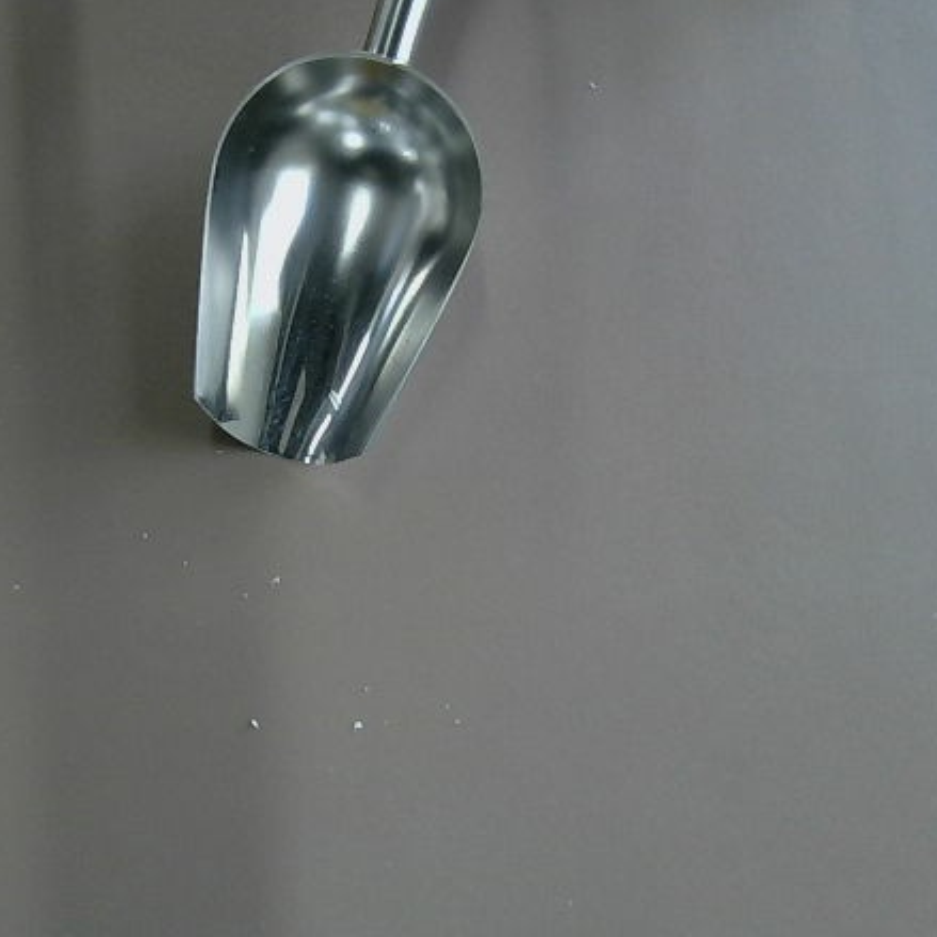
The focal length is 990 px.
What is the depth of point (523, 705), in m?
0.38
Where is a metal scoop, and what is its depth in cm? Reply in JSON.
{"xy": [346, 180], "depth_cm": 35.1}
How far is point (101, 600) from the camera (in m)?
0.38
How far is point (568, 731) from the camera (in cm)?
37.4
